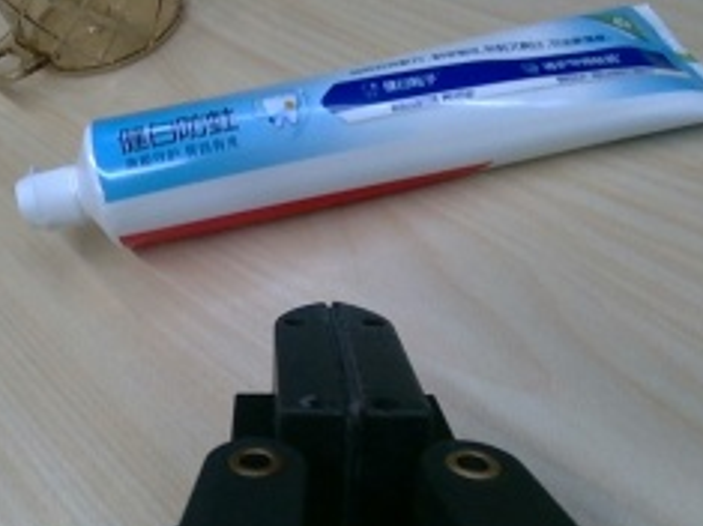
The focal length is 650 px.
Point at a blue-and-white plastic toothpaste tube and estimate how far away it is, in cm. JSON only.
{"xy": [198, 165], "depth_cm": 17.8}
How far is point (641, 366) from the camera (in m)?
0.154
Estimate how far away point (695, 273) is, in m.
0.165
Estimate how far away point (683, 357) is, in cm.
15.3
